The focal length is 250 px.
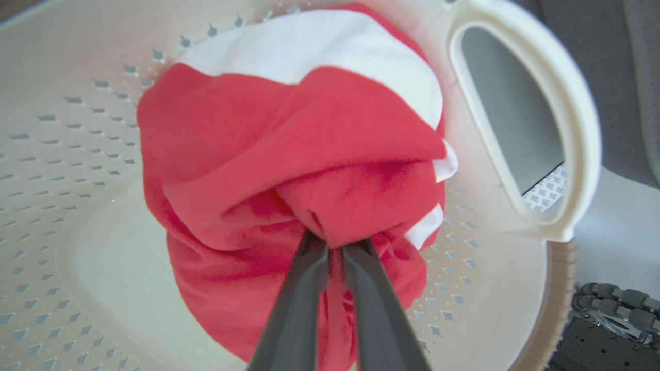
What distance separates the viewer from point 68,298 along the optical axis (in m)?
0.17

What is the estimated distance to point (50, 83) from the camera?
8.8cm

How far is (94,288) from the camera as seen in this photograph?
17.6cm

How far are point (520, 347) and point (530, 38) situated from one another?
137mm

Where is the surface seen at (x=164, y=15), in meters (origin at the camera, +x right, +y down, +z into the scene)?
(-0.065, -0.073, 0.096)

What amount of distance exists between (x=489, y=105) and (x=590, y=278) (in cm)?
36.9

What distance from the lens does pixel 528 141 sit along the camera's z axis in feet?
1.05

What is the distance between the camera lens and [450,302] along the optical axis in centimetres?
15.6

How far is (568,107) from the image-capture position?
0.262ft

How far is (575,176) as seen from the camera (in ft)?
0.29

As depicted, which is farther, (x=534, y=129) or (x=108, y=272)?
(x=534, y=129)

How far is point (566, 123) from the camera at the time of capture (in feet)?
0.27

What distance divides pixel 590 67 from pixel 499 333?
25.9 centimetres

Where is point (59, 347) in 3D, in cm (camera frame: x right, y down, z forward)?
(-17.3, 9.6, 15.0)

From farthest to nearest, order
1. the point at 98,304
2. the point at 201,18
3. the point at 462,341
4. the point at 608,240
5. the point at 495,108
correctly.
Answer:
the point at 608,240 → the point at 495,108 → the point at 98,304 → the point at 462,341 → the point at 201,18

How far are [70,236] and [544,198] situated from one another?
19.95 inches

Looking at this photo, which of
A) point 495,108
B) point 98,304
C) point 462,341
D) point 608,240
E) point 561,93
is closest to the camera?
point 561,93

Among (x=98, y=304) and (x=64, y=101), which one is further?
(x=98, y=304)

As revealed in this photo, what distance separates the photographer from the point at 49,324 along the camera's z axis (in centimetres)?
15.1

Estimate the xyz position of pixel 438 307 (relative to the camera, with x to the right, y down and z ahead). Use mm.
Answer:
(70, 70, 160)

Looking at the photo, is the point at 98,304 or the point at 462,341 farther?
the point at 98,304

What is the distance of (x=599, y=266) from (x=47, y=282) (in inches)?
27.71

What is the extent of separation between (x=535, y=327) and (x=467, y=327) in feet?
0.11
